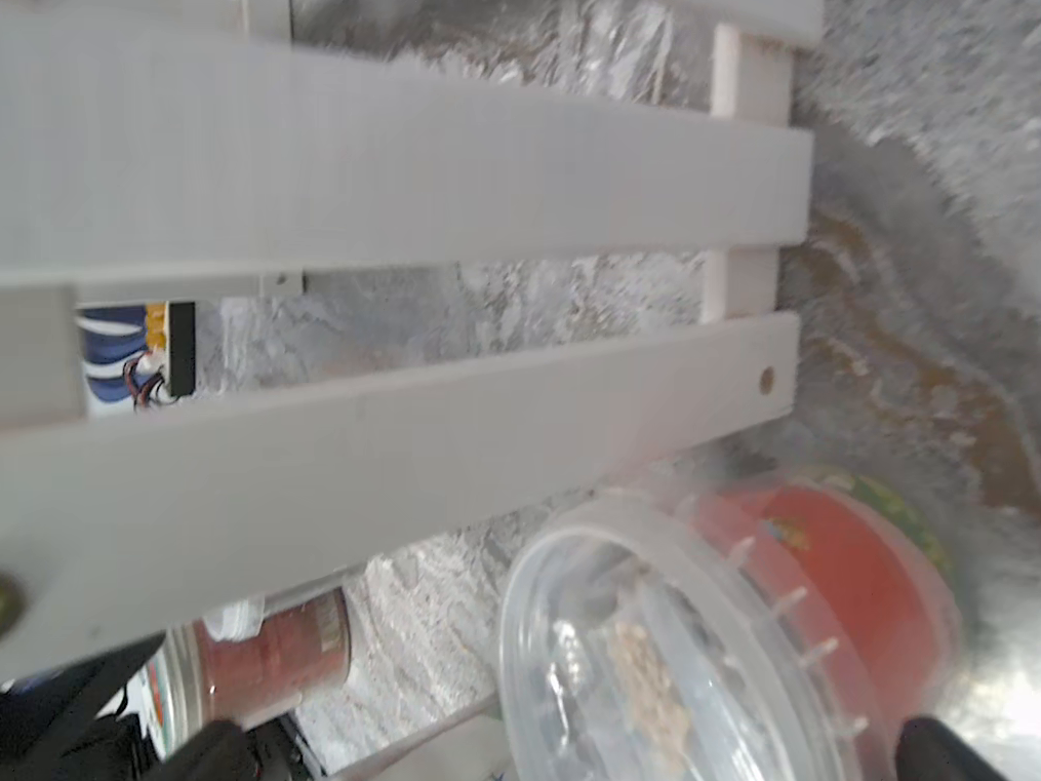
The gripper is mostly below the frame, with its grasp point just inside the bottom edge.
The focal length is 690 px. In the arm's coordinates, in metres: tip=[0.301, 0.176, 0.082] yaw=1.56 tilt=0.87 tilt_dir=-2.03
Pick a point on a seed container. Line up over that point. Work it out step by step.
Seed container: at (690, 727)
Going straight down, the gripper lands at: (658, 713)
Offset right in the image ≈ 0.005 m
Offset up in the image ≈ 0.001 m
Image right, in the arm's axes = (cos(yaw), sin(yaw)) = (cos(1.56), sin(1.56)) = (0.011, 1.000)
Image up, in the arm's axes = (-sin(yaw), cos(yaw)) = (-1.000, 0.011)
Move = offset right × image right + offset up × image up = 0.005 × (0.011, 1.000) + 0.001 × (-1.000, 0.011) = (-0.001, 0.005) m
Goal = tip + move = (0.301, 0.176) + (-0.001, 0.005) = (0.300, 0.181) m
Length of the move = √((-0.001)² + 0.005²) = 0.005 m
Lined up before the move (within 0.02 m)? 0.005 < 0.02, so yes
